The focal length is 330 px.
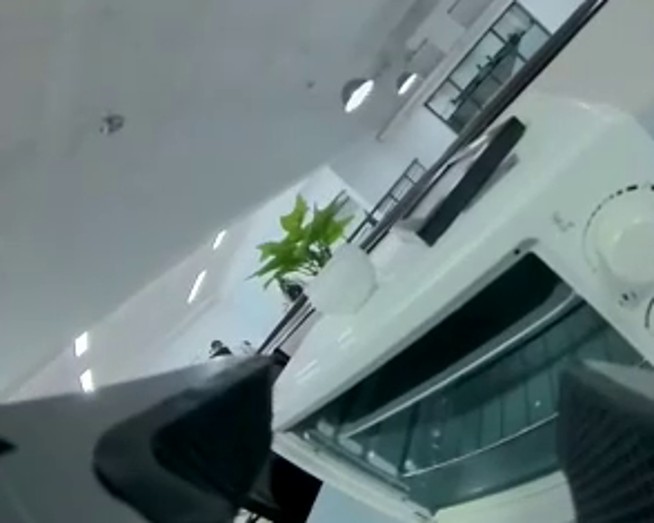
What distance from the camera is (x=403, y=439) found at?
1.349ft

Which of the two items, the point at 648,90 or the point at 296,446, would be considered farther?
the point at 648,90

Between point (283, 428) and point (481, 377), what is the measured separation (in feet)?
0.945

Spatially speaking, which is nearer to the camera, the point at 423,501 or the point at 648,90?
the point at 423,501

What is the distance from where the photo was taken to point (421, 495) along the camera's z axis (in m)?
0.368

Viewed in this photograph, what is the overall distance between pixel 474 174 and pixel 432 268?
0.074 meters

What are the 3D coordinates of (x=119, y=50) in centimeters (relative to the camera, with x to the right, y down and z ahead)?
(-183.1, -162.6, 237.2)

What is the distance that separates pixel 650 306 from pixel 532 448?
0.257 m

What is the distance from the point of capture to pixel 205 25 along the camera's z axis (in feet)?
8.996

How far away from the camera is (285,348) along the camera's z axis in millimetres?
1343

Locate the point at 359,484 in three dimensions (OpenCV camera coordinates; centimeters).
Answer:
(2.5, 24.7, 35.3)

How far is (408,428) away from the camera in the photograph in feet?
1.399

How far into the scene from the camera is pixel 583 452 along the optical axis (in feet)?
0.211

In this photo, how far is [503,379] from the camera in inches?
16.18

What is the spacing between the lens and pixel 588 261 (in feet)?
0.437

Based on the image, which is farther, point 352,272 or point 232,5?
point 232,5

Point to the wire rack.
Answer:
[470, 399]

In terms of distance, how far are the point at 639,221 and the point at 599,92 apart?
0.680 m
